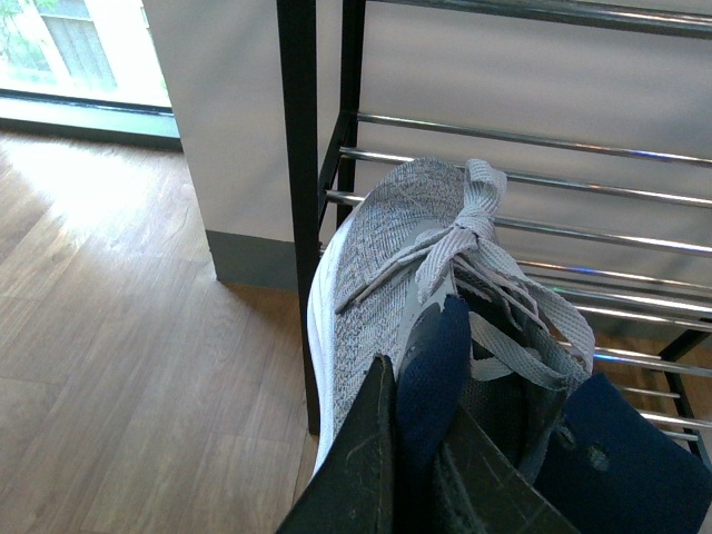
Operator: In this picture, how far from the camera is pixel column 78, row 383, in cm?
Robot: 62.8
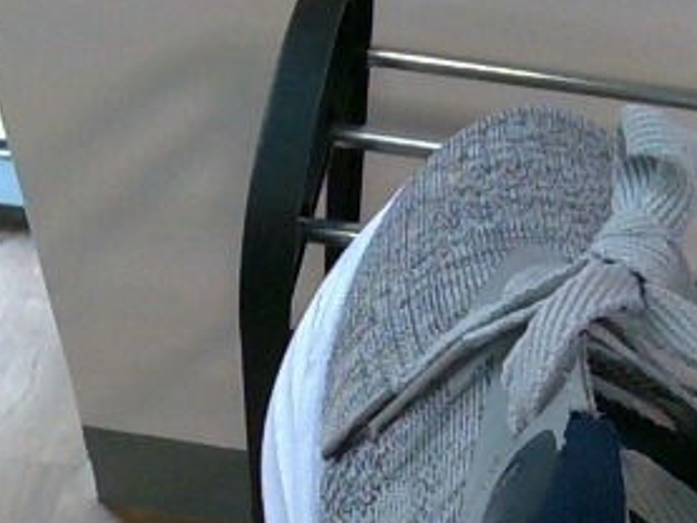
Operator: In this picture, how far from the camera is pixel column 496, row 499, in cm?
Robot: 8.6
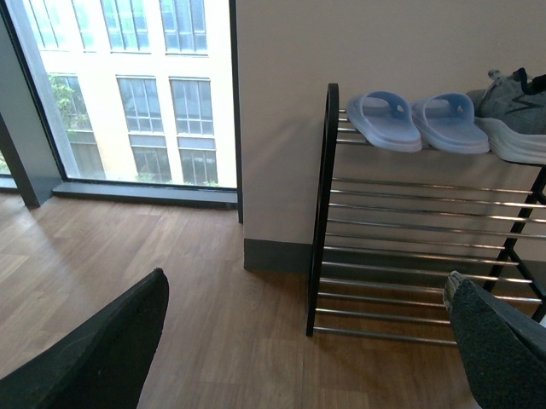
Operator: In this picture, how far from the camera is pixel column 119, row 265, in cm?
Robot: 102.1
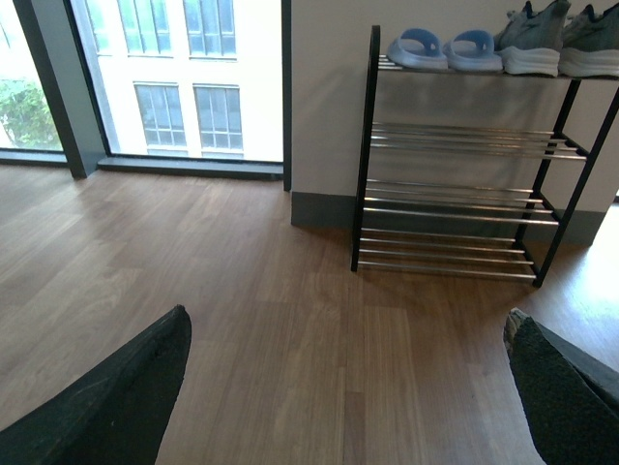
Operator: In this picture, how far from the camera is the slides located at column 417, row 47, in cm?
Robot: 80.6
